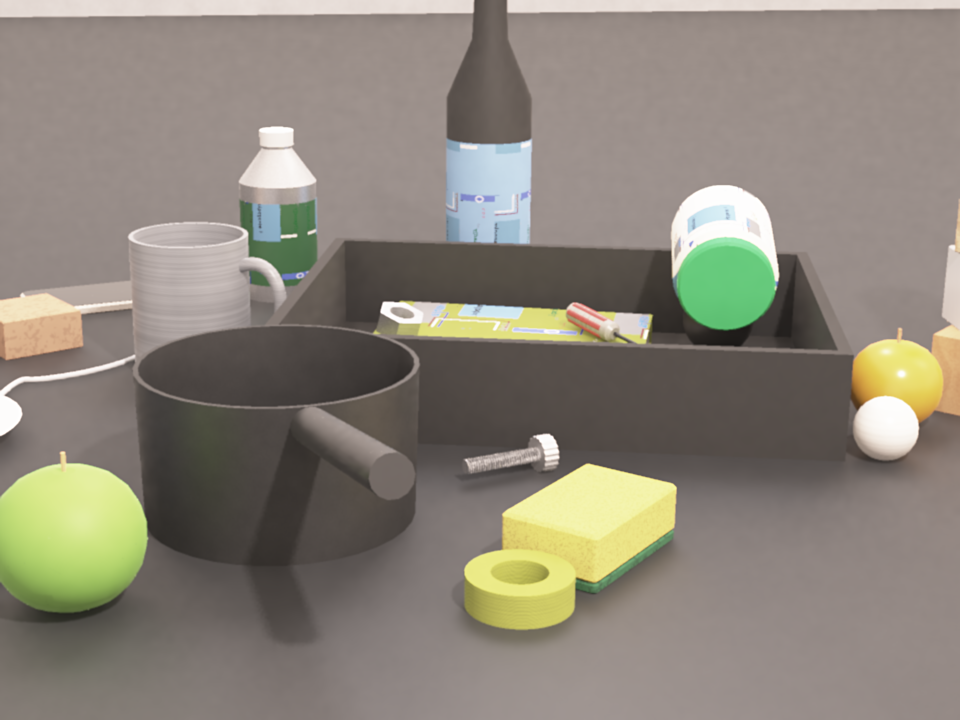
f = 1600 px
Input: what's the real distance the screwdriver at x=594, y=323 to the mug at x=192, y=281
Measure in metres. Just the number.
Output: 0.311
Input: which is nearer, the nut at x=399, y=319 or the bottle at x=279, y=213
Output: nut
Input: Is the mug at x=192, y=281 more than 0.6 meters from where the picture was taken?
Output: Yes
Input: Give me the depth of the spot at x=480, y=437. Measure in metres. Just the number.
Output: 1.095
